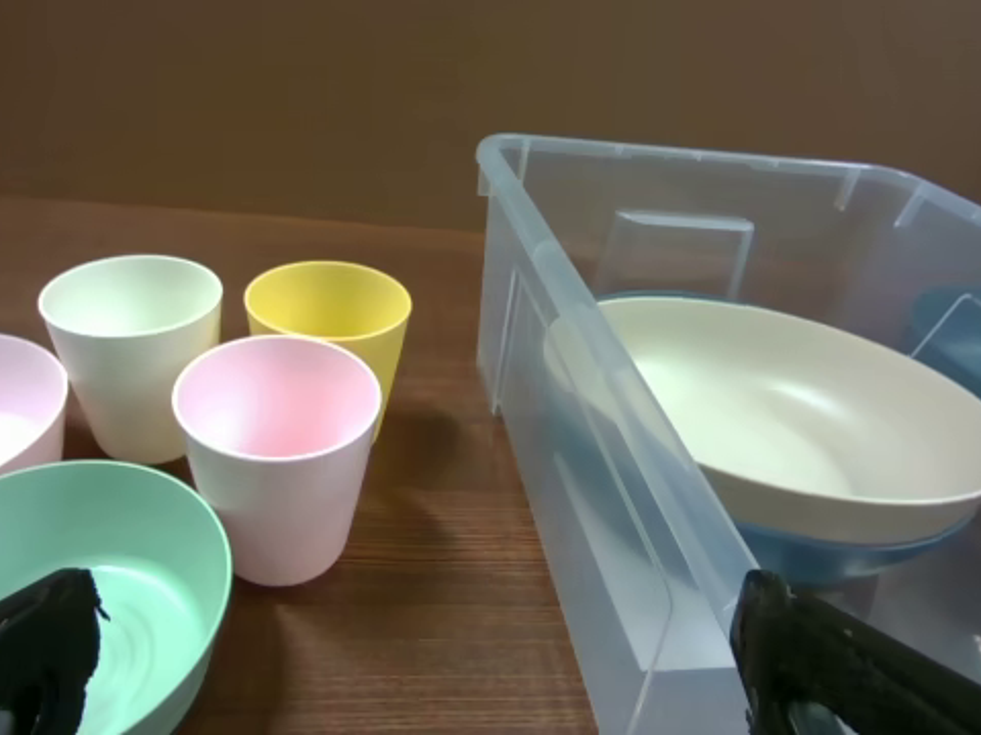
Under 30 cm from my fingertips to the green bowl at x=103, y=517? Yep
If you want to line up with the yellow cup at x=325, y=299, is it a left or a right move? Looks like left.
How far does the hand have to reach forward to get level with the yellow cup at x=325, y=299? Roughly 0.250 m ahead of the tips.
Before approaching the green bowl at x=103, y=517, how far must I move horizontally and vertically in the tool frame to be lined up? Go 0.126 m left and 0.096 m down.
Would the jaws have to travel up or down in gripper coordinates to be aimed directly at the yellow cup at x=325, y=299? Go down.
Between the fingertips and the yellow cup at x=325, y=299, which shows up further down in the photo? The fingertips are further down in the photo.
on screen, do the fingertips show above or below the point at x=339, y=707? The fingertips appear above the point at x=339, y=707 in the picture.
